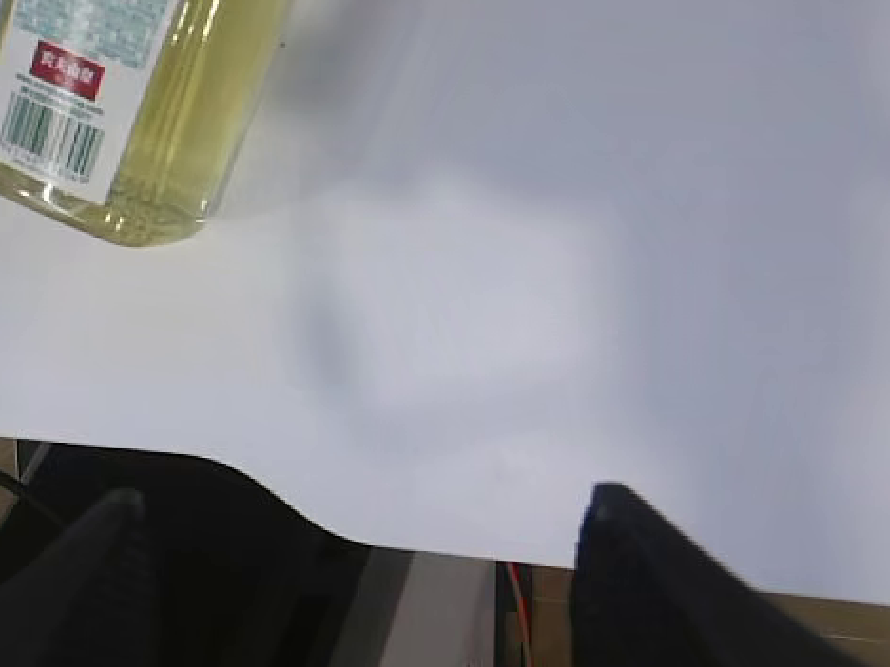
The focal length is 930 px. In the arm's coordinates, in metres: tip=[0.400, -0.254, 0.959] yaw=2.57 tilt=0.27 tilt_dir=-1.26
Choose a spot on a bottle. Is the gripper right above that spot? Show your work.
Bottle: at (145, 31)
Where the gripper would land: (464, 259)
Error right in the image ≈ -0.074 m
Error up in the image ≈ 0.064 m
Image right, in the arm's axes = (cos(yaw), sin(yaw)) = (cos(2.57), sin(2.57)) = (-0.841, 0.541)
Image up, in the arm's axes = (-sin(yaw), cos(yaw)) = (-0.541, -0.841)
Move = error right × image right + error up × image up = -0.074 × (-0.841, 0.541) + 0.064 × (-0.541, -0.841) = (0.028, -0.094) m
Goal = tip + move = (0.400, -0.254) + (0.028, -0.094) = (0.428, -0.348) m
Distance to move = √(0.028² + (-0.094)²) = 0.098 m
Lined up (within 0.02 m)? 0.098 ≥ 0.02, so no
